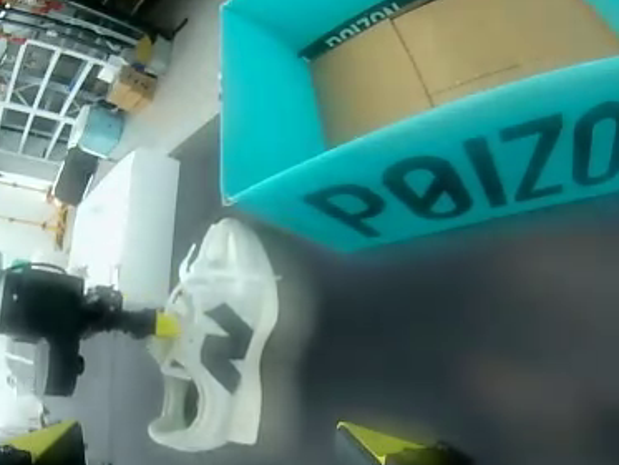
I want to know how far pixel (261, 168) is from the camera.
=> 29.8 centimetres
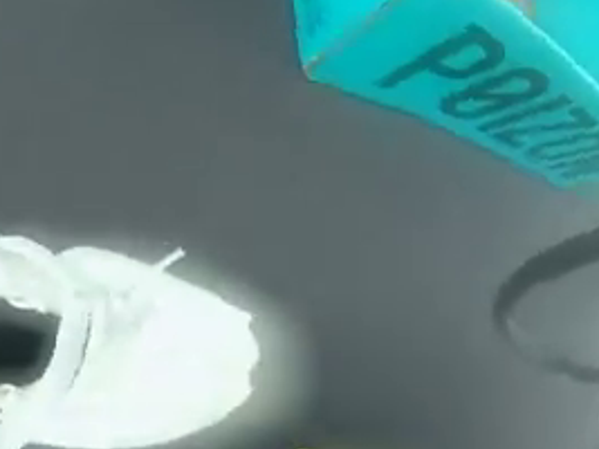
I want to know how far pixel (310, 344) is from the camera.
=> 31.8 centimetres
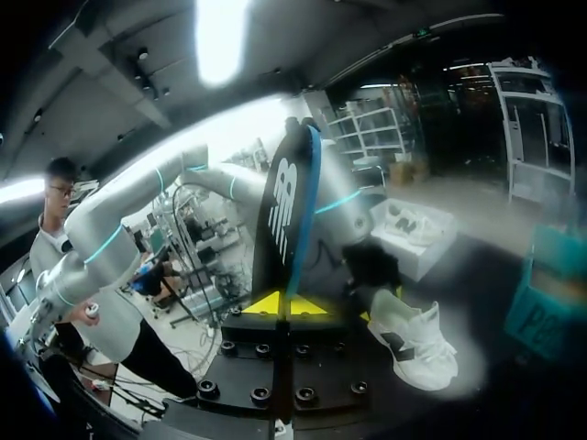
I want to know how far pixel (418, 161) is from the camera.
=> 275.5 centimetres
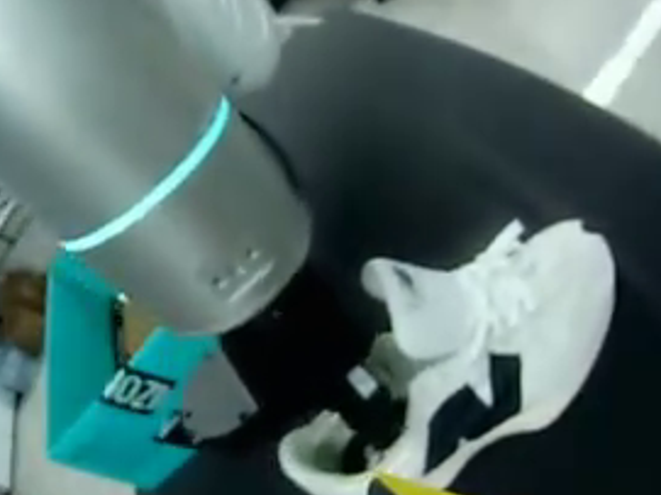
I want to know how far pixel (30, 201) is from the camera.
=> 16.9 centimetres
